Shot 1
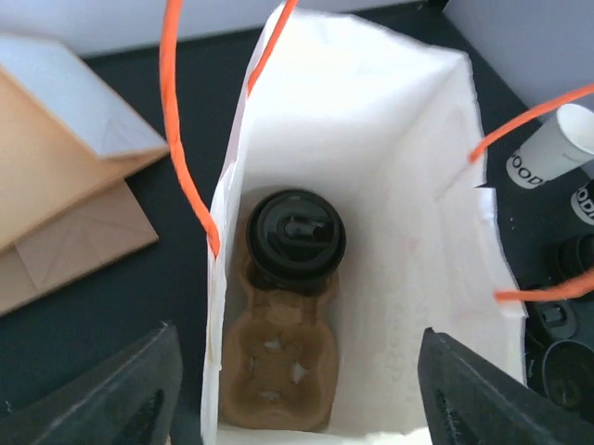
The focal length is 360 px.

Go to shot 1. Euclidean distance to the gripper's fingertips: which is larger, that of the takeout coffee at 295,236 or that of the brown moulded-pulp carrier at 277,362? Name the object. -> brown moulded-pulp carrier
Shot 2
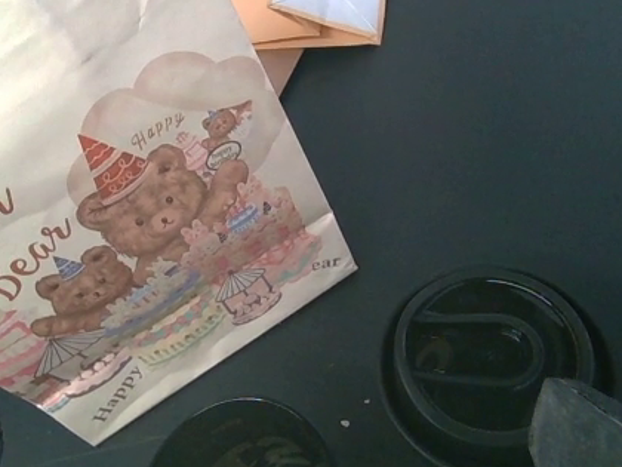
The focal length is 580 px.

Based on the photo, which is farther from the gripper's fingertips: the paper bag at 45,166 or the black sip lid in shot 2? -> paper bag
